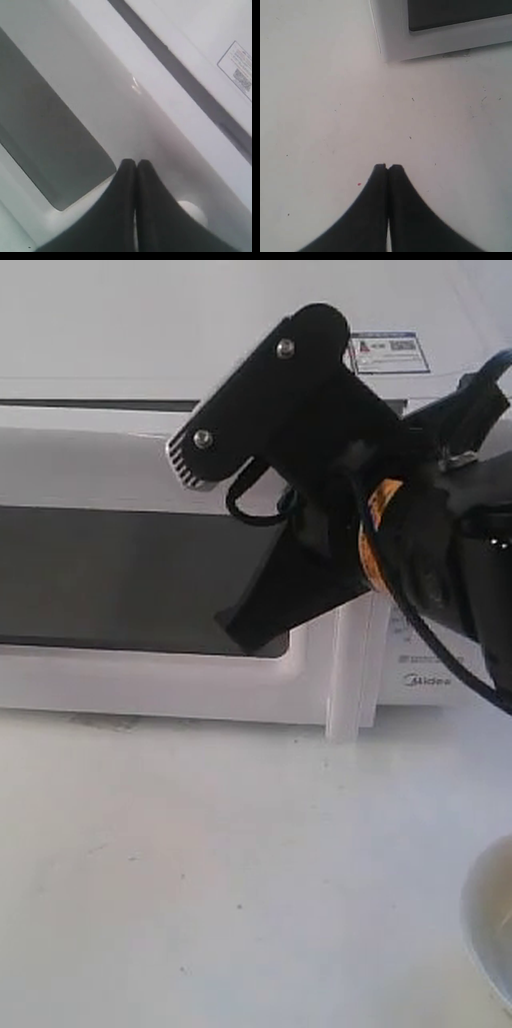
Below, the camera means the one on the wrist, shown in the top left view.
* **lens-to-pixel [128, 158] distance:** 0.130 meters
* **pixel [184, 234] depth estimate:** 0.067 meters
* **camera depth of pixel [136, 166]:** 0.112 meters
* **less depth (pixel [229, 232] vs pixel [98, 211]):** pixel [98, 211]
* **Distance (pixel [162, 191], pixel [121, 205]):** 0.017 meters
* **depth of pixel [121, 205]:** 0.080 meters
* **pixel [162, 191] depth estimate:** 0.090 meters
